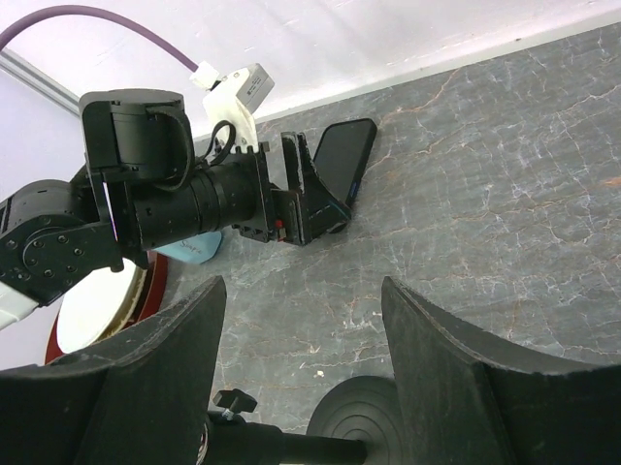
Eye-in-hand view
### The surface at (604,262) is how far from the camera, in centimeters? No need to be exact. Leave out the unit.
26

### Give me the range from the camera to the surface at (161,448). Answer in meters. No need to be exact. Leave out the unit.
0.08

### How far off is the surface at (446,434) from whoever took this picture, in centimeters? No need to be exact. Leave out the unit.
8

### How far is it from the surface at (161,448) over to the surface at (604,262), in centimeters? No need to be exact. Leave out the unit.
29

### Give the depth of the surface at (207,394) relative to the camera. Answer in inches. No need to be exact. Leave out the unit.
5

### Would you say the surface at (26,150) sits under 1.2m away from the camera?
Yes.

